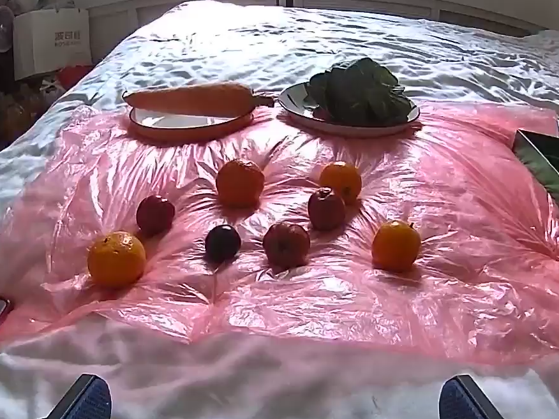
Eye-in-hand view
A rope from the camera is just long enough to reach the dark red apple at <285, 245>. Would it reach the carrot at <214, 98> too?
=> No
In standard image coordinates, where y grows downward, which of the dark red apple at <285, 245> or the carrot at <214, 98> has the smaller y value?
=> The carrot
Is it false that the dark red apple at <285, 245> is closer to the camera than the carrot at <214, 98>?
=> No
